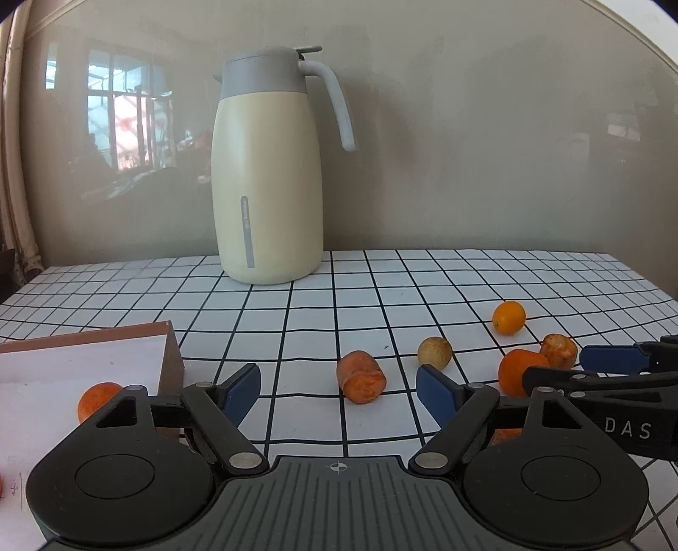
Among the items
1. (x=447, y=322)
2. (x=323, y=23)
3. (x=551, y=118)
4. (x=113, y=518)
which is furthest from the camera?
(x=551, y=118)

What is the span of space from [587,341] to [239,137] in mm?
411

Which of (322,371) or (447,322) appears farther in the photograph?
(447,322)

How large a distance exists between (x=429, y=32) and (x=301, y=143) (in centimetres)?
28.7

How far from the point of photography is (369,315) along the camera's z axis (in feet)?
0.993

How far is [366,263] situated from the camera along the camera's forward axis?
16.18 inches

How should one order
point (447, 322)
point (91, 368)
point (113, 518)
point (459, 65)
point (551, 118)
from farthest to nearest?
point (551, 118) > point (459, 65) > point (447, 322) > point (91, 368) > point (113, 518)

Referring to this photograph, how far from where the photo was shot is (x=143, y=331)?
20.3cm

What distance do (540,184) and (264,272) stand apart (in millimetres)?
468

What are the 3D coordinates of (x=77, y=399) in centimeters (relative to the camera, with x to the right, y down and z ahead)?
(-20.5, 8.3, 17.6)

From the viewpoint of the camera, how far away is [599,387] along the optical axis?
0.103 m

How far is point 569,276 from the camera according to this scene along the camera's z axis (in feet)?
1.251

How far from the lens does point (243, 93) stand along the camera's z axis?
0.887 ft

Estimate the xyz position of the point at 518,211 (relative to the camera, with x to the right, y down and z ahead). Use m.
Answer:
(0.304, -0.139, 0.464)

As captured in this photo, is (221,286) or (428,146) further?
(428,146)

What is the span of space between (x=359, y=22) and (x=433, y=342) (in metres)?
0.439

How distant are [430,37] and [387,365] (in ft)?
1.489

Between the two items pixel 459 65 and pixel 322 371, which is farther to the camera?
pixel 459 65

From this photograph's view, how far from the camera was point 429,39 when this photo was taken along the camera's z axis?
34.2 cm

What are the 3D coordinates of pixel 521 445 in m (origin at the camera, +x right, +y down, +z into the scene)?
(0.043, 0.036, 0.060)

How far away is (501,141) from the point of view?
0.413 meters

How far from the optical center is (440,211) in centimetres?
46.4

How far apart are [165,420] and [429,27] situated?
1.750ft
